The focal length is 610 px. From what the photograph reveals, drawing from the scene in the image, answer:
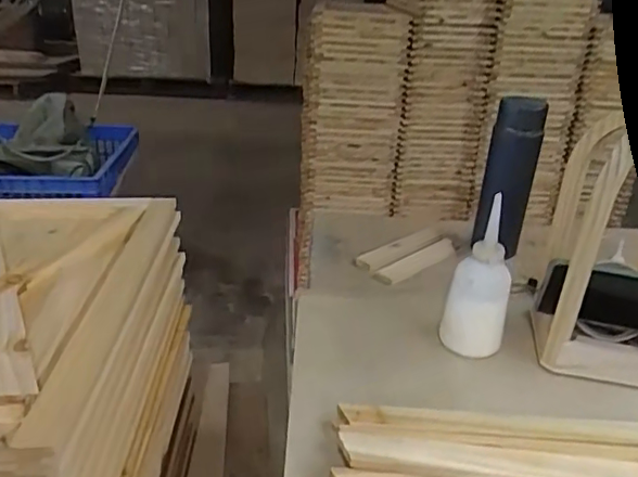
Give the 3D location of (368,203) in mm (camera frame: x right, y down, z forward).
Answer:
(133, -95, 1631)

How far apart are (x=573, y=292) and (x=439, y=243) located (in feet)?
0.897

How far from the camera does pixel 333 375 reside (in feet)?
1.919

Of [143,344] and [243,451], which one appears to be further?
[243,451]

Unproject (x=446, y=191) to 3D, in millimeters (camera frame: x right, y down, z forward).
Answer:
(331, -123, 1577)

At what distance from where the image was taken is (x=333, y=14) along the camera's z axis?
1393mm

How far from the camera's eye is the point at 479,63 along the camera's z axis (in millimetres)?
1430

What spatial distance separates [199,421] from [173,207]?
367 mm

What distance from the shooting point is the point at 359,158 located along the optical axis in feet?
5.063

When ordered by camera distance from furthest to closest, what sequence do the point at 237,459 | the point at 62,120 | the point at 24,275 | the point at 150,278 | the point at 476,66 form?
the point at 62,120 > the point at 476,66 > the point at 237,459 > the point at 150,278 > the point at 24,275

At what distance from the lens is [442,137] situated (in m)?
1.513

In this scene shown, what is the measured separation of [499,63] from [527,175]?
71.4cm

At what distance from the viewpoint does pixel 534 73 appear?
4.703ft

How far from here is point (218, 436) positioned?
0.879 metres

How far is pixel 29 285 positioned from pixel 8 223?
15.1cm

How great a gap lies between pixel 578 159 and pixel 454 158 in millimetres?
937

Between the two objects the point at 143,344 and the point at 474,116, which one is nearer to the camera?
the point at 143,344

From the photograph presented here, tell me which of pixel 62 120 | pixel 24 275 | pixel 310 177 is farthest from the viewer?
pixel 62 120

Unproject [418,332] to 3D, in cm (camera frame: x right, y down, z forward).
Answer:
(10.8, 10.2, 66.3)

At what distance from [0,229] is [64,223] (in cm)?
6.4

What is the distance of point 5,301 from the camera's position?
483 mm

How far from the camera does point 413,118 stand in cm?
148.8

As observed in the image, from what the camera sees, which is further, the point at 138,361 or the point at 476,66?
the point at 476,66
